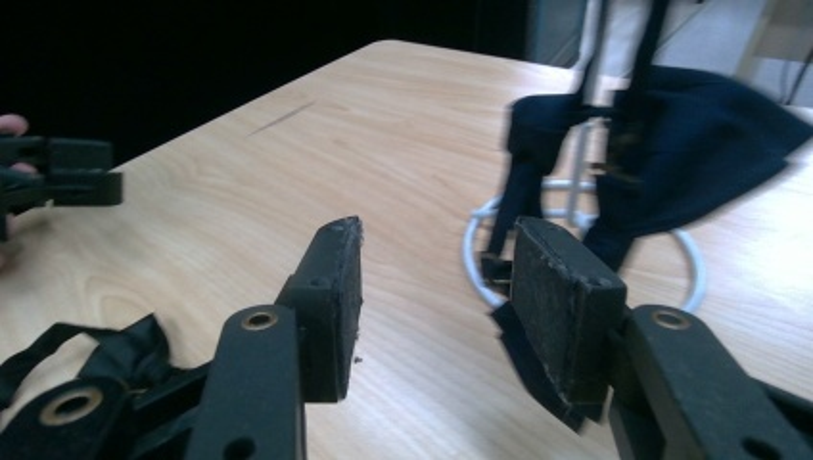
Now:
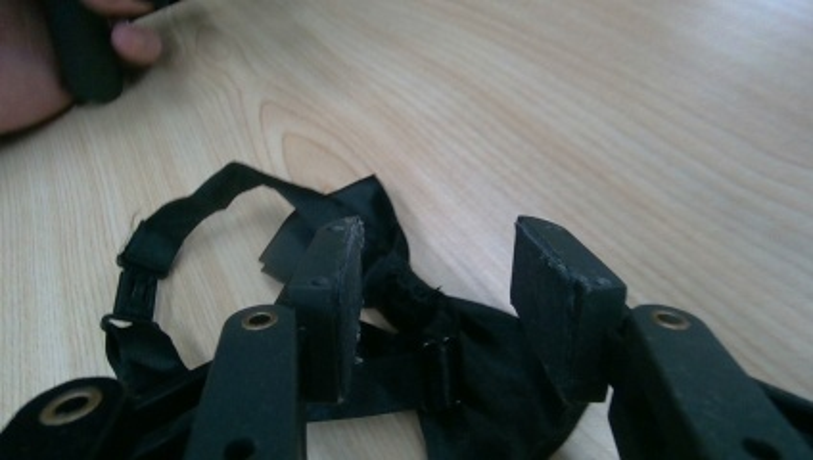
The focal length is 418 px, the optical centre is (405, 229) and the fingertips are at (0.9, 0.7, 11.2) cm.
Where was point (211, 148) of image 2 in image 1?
[48, 316]
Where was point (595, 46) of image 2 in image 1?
[300, 210]
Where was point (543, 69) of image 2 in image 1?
[270, 229]
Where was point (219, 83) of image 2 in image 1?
[57, 270]
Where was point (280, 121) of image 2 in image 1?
[101, 289]
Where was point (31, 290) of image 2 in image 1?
out of view
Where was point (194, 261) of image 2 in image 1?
[30, 392]
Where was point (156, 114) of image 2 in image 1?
[4, 302]
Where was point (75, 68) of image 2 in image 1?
out of view
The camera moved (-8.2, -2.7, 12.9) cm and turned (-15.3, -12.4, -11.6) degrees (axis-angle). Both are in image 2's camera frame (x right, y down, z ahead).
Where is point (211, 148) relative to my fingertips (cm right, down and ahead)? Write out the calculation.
Match in image 1: (48, 316)
Lens distortion: small, but the shift is too small to rely on once the turn is undone
Depth ≈ 18.1 cm
Right of the camera = (x - centre x) · depth / focal length = (211 - 405) · 18.1 / 418 = -8.4 cm
Down from the camera = (y - centre y) · depth / focal length = (148 - 229) · 18.1 / 418 = -3.5 cm
Offset = (right, down, depth) - fingertips = (-8.4, -3.5, 18.1) - (0.9, 0.7, 11.2) = (-9.3, -4.2, 6.9) cm
If I closed now, would that point be between the fingertips? no
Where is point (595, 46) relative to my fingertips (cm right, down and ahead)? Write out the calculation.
Match in image 1: (300, 210)
Lens distortion: small
Corrected for the turn = (300, 210) rotated by (15.3, 12.4, 11.6) degrees = (407, 84)
Disparity in x = 407 - 595 = -188 px
Pixels from centre = 407 - 405 = 2 px
Depth = (focal length · move right - pixels from centre · move ahead) / disparity = (418 · (-8.2) - 2 · 12.9) / (-188) = (-3427.6 - 25.8) / (-188) = -3453.4 / (-188) = 18.4 cm
Right of the camera = (x - centre x) · depth / focal length = (595 - 405) · 18.4 / 418 = 8.4 cm
Down from the camera = (y - centre y) · depth / focal length = (46 - 229) · 18.4 / 418 = -8.1 cm
Offset = (right, down, depth) - fingertips = (8.4, -8.1, 18.4) - (0.9, 0.7, 11.2) = (7.5, -8.8, 7.2) cm
If I closed now, would that point be between the fingertips? no
